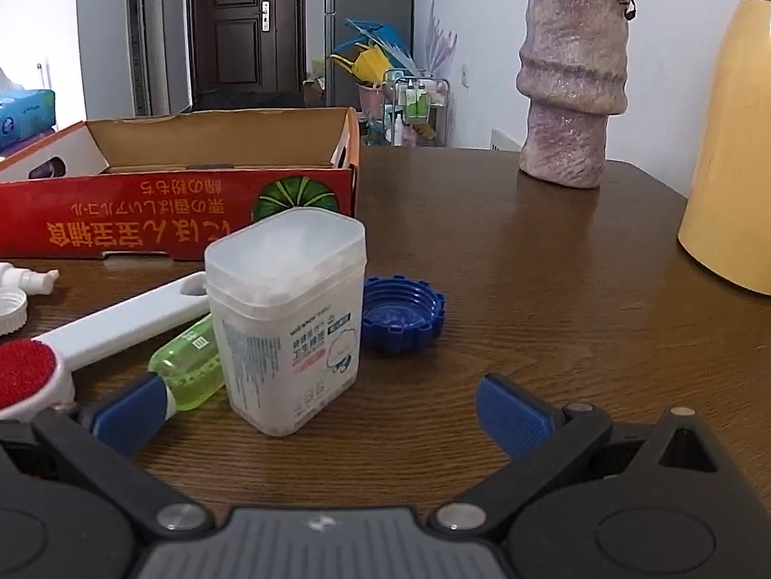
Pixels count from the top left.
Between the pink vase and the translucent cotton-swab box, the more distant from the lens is the pink vase.
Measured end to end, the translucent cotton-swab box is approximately 9.7 centimeters.
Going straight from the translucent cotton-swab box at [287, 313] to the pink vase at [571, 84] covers 43.8 centimeters.
